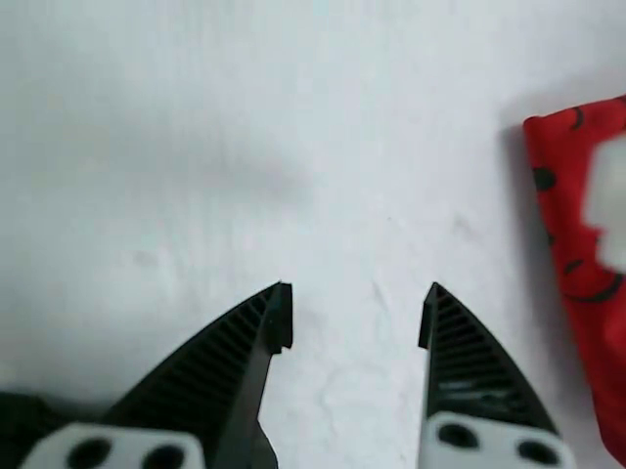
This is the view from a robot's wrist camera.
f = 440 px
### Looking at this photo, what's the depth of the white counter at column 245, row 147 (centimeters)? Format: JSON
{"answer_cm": 17.4}

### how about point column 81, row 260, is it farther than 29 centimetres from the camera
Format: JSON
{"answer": false}

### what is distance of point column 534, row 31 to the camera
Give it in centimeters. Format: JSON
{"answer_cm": 16.1}

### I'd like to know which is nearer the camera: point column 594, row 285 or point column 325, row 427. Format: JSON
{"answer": "point column 594, row 285"}

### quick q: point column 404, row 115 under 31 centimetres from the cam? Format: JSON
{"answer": true}

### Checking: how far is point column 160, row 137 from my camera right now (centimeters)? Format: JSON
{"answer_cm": 17.5}

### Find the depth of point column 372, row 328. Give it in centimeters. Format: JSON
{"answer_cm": 18.9}

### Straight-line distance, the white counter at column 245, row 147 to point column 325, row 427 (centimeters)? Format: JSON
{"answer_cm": 12.8}

